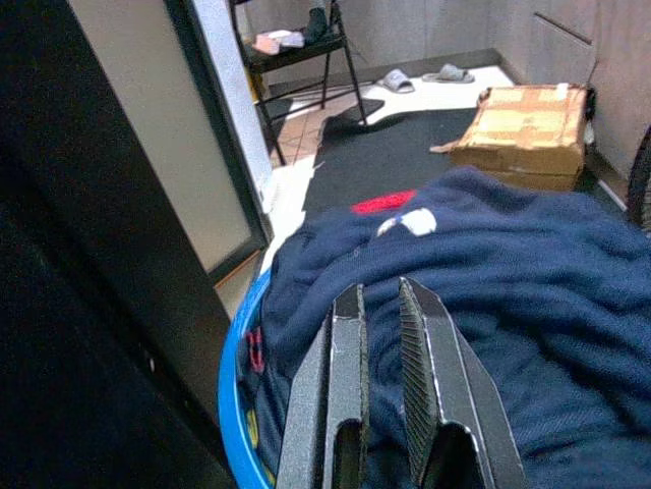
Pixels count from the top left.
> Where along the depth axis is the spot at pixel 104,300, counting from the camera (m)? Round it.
0.25
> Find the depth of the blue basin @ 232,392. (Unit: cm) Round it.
26
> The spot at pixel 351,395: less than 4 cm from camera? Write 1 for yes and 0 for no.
0
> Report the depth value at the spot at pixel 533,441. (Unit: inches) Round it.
7
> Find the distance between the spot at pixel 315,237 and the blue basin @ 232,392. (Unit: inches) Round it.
5
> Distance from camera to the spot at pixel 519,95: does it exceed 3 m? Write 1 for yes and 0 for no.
0
